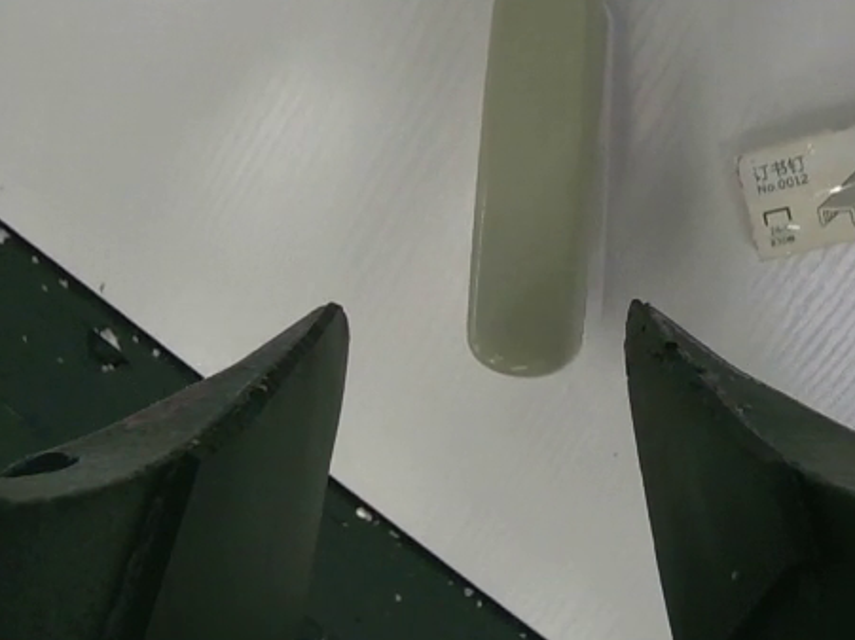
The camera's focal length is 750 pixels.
<question>Looking at the image, is the grey-green bar situated on the gripper's left or right?
A. right
B. left</question>
<answer>A</answer>
<question>How far is the grey-green bar from where the picture was taken?
A. 10.8cm
B. 18.6cm</question>
<answer>B</answer>
